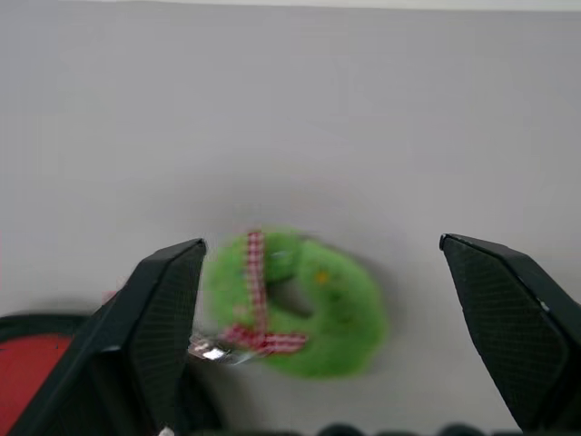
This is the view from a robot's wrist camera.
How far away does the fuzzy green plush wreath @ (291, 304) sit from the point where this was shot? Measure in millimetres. That's 164 millimetres.
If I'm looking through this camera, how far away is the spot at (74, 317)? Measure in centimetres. Around 16.6 centimetres.
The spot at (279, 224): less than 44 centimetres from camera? yes
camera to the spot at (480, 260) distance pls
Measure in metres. About 0.084 metres.
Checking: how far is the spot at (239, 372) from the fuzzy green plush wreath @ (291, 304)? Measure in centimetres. Best guess: 3.7 centimetres.
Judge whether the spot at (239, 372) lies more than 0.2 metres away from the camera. no
